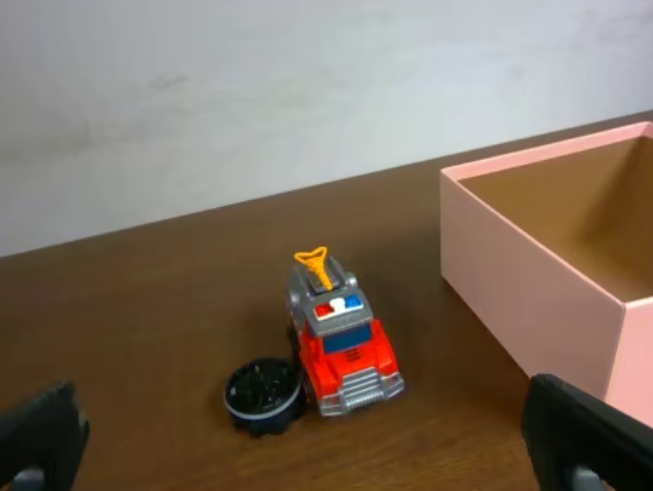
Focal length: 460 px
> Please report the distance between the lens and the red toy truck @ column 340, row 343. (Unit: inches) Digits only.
11.3
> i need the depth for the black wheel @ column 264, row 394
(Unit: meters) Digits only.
0.303
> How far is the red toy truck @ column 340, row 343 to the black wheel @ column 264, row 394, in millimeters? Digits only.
63
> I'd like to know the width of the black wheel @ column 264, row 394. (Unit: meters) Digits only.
0.052
